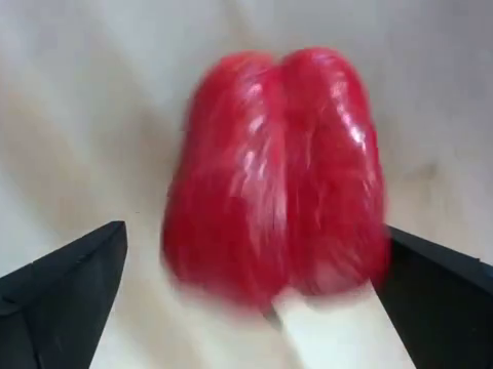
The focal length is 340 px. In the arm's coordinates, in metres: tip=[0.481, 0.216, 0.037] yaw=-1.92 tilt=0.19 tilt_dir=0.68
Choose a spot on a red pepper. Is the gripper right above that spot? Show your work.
Red pepper: pixel (273, 226)
Spot straight below the gripper: (253, 240)
Error right in the image ≈ 0.007 m
Error up in the image ≈ 0.013 m
Image right, in the arm's axes = (cos(yaw), sin(yaw)) = (cos(-1.92), sin(-1.92)) = (-0.342, -0.940)
Image up, in the arm's axes = (-sin(yaw), cos(yaw)) = (0.940, -0.342)
Move = error right × image right + error up × image up = 0.007 × (-0.342, -0.940) + 0.013 × (0.940, -0.342) = (0.010, -0.011) m
Target = tip + move = (0.481, 0.216) + (0.010, -0.011) = (0.491, 0.205) m
Distance to move = √(0.010² + (-0.011)²) = 0.015 m
Lined up (within 0.02 m)? 0.015 < 0.02, so yes
